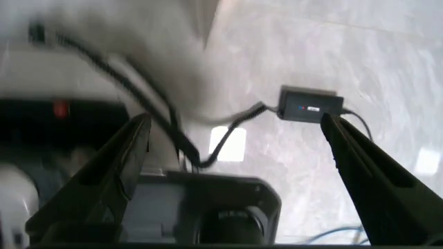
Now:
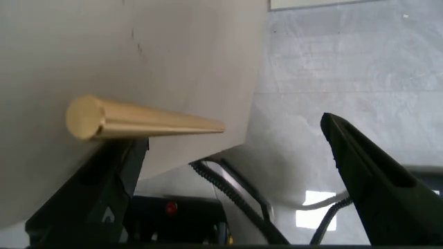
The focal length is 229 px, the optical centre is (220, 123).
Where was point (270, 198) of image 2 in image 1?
[182, 111]
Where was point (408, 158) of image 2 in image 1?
[304, 81]
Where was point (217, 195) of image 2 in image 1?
[120, 96]
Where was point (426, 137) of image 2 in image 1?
[320, 64]
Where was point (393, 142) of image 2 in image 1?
[295, 66]
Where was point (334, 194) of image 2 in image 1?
[242, 110]
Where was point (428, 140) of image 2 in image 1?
[320, 67]
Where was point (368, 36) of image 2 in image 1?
out of view
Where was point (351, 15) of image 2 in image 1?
out of view
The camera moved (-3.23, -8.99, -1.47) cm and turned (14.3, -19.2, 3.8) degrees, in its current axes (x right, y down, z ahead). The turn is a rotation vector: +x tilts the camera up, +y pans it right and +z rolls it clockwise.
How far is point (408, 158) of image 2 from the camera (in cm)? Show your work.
Match in image 1: (304, 81)
Lens distortion: small
Without the rotation = (304, 81) rotated by (-14.3, 19.2, -3.8) degrees = (403, 127)
Shift in y = 127 - 158 = -31 px
Pixels from centre = 127 - 123 = 4 px
Depth = (focal length * move down - pixels from centre * move ahead) / shift = (229 * (-8.99) - 4 * (-1.47)) / (-31) = (-2058.71 - (-5.88)) / (-31) = -2052.83 / (-31) = 66.2 cm
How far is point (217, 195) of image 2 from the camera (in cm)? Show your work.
Match in image 1: (120, 96)
Lens distortion: small
Without the rotation = (120, 96) rotated by (-14.3, 19.2, -3.8) degrees = (203, 158)
Shift in y = 158 - 195 = -37 px
Pixels from centre = 158 - 123 = 35 px
Depth = (focal length * move down - pixels from centre * move ahead) / shift = (229 * (-8.99) - 35 * (-1.47)) / (-37) = (-2058.71 - (-51.45)) / (-37) = -2007.26 / (-37) = 54.3 cm
